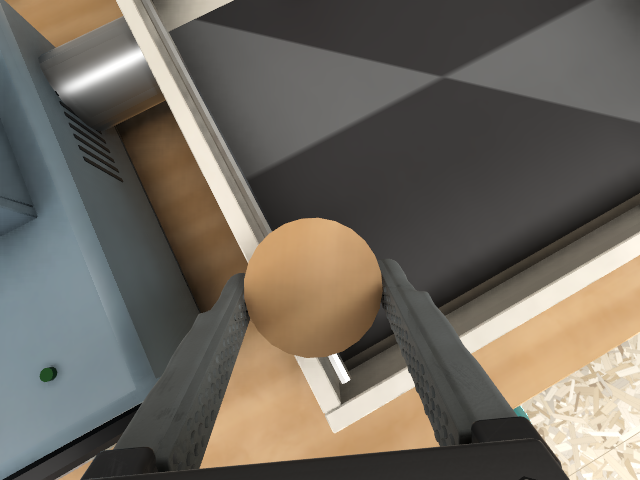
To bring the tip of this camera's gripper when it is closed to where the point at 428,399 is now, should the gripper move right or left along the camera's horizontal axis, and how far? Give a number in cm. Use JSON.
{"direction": "right", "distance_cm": 3.3}

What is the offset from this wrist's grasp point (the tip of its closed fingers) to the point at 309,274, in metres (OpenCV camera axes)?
(-0.002, -0.006, -0.022)

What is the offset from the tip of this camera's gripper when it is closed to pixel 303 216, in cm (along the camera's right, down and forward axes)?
(-1.2, -4.2, 11.8)

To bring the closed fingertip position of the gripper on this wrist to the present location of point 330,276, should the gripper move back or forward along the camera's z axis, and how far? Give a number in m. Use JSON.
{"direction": "back", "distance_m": 0.023}

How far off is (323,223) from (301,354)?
0.192 feet

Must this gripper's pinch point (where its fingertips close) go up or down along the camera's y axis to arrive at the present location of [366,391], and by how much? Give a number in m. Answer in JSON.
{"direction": "down", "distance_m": 0.069}

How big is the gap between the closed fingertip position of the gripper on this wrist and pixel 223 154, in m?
0.12

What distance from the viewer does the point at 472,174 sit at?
0.943 feet

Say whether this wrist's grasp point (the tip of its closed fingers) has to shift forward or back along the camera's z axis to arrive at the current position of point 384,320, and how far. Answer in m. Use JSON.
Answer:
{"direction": "forward", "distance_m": 0.100}

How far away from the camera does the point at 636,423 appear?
1078 millimetres

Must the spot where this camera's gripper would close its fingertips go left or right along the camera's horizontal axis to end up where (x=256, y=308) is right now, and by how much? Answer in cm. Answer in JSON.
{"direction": "left", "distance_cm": 2.5}

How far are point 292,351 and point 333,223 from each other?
0.06 m

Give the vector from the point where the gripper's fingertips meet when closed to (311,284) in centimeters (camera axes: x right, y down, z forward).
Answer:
(-0.1, -0.1, -2.3)

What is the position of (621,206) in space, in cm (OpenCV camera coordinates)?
(26.0, -2.9, 27.8)

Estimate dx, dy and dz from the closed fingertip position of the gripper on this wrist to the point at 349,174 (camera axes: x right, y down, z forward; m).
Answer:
(0.030, -0.080, 0.124)

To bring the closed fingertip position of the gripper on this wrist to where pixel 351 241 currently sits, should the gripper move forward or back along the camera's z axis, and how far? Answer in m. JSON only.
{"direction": "back", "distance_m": 0.020}

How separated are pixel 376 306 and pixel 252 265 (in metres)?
0.06

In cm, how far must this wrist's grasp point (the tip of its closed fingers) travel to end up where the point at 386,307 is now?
4.3

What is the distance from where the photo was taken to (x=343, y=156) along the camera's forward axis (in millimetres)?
295

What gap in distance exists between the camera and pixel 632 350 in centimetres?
112.0
